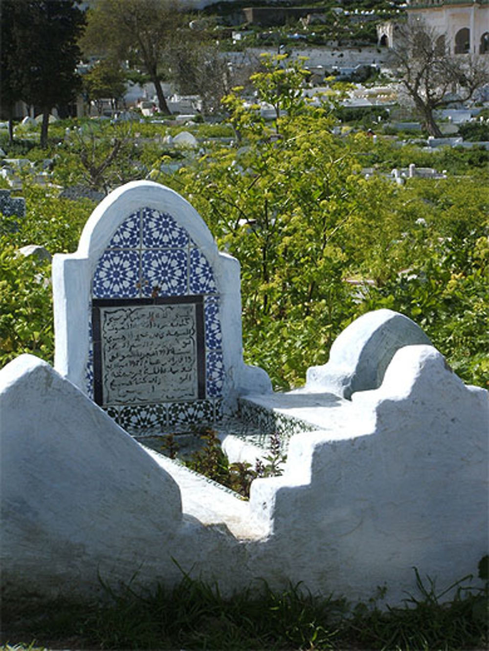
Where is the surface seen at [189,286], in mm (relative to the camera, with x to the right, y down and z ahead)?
(-271, -192, 5238)

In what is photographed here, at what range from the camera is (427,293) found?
7293 millimetres

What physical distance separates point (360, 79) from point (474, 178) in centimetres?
4095

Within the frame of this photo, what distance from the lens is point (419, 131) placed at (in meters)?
40.0

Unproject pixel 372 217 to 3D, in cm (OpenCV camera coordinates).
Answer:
(101, -85, 838)

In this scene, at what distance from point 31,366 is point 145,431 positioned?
186 cm

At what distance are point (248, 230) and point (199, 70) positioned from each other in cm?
3928

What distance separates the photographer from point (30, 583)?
11.0 feet

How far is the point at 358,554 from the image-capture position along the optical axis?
3631mm

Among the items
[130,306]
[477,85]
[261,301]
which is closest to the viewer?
[130,306]

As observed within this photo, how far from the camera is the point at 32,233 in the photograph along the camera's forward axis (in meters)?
10.9

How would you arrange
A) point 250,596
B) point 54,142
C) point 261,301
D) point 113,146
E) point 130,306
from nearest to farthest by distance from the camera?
point 250,596 → point 130,306 → point 261,301 → point 113,146 → point 54,142

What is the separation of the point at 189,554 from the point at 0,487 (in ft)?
2.16

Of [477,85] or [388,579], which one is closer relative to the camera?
[388,579]

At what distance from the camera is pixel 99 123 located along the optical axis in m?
36.6

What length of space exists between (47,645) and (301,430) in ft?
5.47

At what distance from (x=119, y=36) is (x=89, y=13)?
362 centimetres

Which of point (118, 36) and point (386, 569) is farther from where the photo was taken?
point (118, 36)

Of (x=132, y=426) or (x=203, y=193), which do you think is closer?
(x=132, y=426)

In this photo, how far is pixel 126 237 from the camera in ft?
16.8

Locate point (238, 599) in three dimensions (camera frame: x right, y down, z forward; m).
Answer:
(-0.02, 0.90, 3.48)

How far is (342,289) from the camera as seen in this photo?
7.30 metres

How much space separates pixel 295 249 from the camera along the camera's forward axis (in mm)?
7680
